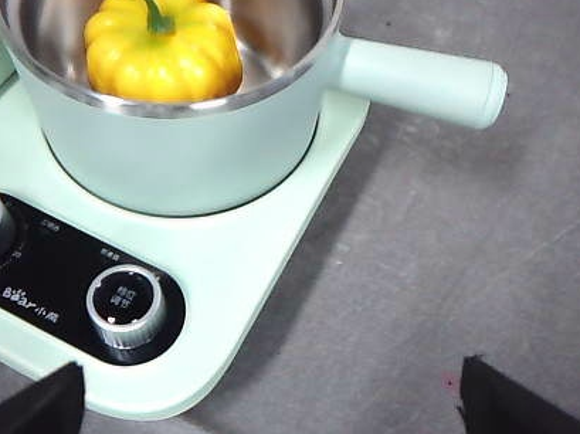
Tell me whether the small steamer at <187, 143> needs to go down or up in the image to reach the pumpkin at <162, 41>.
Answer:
up
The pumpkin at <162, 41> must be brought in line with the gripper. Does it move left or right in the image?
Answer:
right
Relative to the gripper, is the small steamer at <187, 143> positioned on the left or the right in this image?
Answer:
left
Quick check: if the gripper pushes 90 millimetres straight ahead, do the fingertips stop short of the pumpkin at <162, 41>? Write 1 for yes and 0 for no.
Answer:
1
